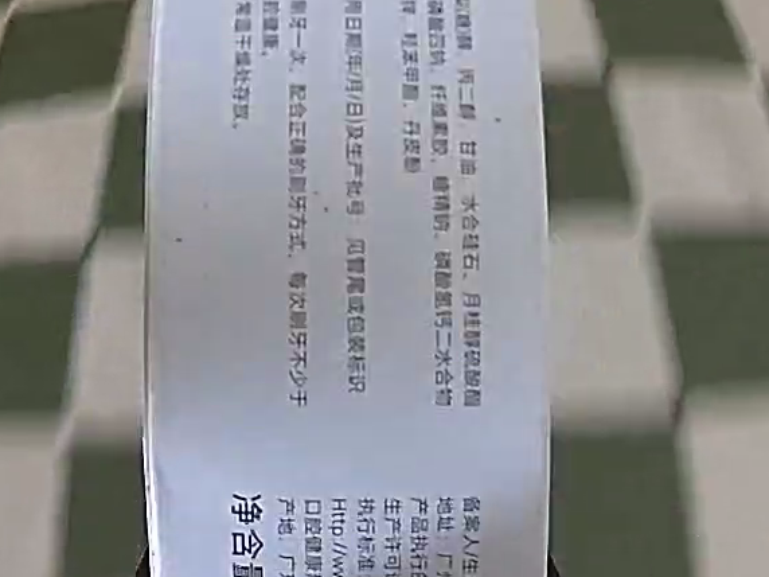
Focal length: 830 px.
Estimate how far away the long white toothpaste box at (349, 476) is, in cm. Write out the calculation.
True size ≈ 4.8 cm
Opposite edges: (147, 476), (549, 476)
Size in the image = 549 - 147 = 402 px
Distance = focal length · true size / size in the image = 830 · 4.8 / 402 = 9.9 cm
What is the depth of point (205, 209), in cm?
9.4
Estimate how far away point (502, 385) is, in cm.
9.7
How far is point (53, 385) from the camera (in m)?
0.299
